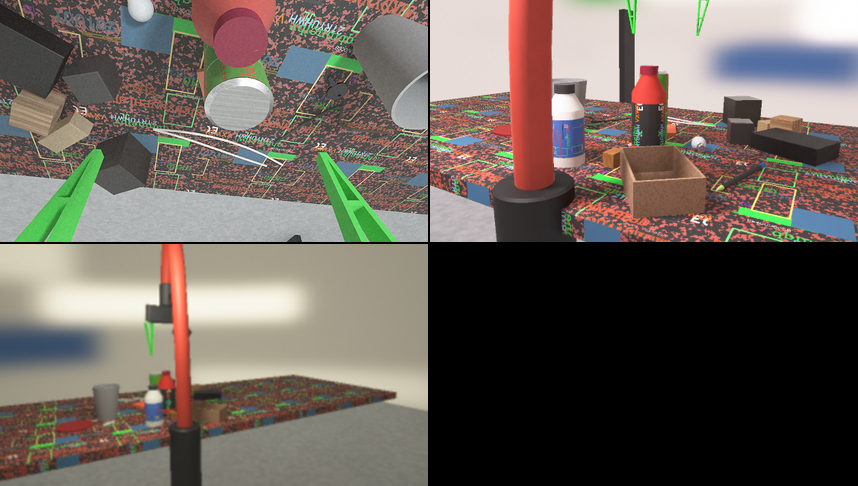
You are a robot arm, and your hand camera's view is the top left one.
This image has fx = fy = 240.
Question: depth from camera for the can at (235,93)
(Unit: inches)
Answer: Along the camera's viewing axis, the can at (235,93) is 6.7 in out.

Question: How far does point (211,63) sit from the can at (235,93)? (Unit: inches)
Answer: The distance separating the can at (235,93) and point (211,63) is roughly 1.6 in.

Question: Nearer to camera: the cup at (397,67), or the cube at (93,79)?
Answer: Of the cup at (397,67) and the cube at (93,79), the camera is closer to the cup.

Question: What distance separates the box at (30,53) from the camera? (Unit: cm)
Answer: The estimated depth of the box at (30,53) from the camera is 25.8 cm.

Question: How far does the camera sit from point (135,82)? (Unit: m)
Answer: In camera coordinates, point (135,82) has a depth of 0.321 m.

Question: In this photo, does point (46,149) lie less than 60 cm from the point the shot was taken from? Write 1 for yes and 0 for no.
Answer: 1

